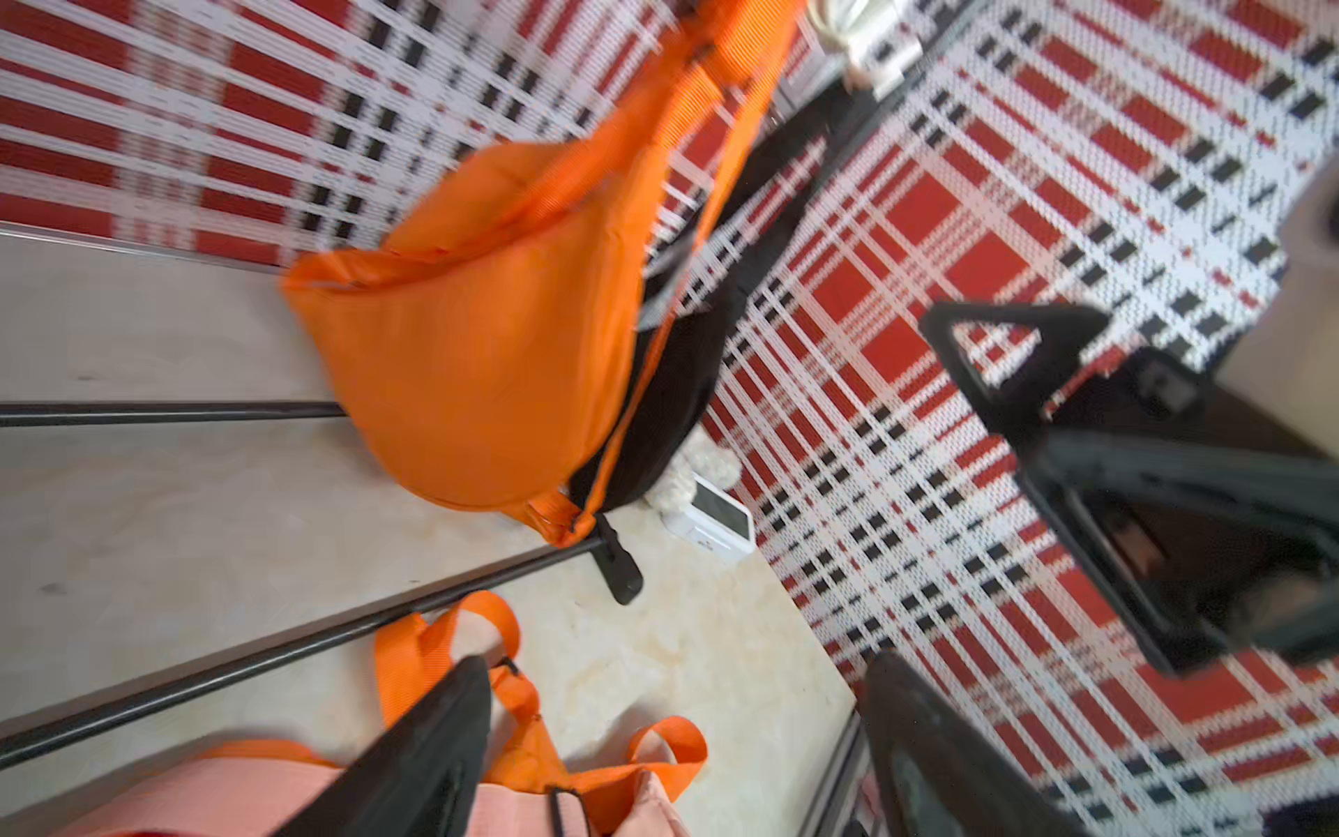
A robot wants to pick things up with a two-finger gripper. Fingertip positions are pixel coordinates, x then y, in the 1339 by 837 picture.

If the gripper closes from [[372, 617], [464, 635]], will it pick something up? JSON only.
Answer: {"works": true}

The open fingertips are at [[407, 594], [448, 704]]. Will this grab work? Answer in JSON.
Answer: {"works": true}

